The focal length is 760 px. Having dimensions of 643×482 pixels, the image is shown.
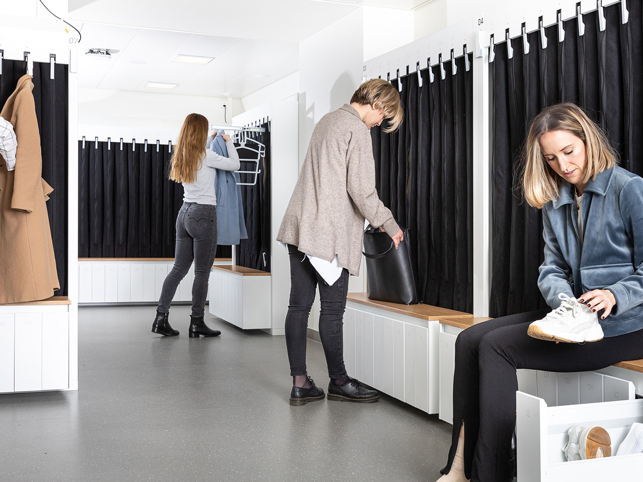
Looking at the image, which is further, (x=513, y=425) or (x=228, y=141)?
(x=228, y=141)

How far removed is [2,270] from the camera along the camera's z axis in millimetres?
3762

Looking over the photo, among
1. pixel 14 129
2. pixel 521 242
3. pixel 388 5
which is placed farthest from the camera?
pixel 388 5

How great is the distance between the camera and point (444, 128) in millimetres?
3870

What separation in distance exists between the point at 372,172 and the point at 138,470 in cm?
166

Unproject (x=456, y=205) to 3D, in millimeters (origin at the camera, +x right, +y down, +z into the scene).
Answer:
(675, -178, 3760)

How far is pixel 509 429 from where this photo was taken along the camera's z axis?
7.17 feet

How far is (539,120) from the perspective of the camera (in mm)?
2381

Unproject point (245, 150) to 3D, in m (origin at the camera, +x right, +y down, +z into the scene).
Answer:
(-0.66, -0.80, 6.71)

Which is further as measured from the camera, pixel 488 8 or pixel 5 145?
pixel 488 8

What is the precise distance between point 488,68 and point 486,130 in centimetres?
29

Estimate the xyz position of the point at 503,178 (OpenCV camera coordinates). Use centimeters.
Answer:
(81, -28, 334)

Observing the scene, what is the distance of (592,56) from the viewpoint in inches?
113

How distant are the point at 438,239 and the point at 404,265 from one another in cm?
35

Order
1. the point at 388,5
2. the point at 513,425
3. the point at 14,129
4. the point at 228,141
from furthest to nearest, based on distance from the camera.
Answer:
1. the point at 228,141
2. the point at 388,5
3. the point at 14,129
4. the point at 513,425

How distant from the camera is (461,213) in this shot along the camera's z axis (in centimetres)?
371

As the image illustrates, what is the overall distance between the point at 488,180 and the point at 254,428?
154 cm

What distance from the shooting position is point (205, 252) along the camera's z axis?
5927 mm

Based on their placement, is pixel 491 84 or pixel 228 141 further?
pixel 228 141

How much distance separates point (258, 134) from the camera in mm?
6548

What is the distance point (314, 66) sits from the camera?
5.84 meters

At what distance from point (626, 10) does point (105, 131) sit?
6.97 metres

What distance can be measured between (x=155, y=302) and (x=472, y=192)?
570cm
